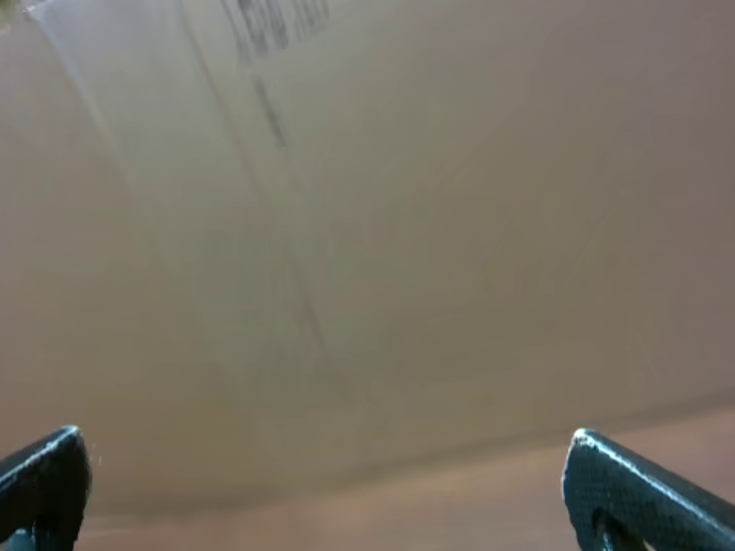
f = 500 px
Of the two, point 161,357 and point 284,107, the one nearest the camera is point 284,107.
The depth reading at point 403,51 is 21.6 in.
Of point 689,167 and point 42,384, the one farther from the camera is point 42,384.
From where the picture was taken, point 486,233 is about 24.3 in away.
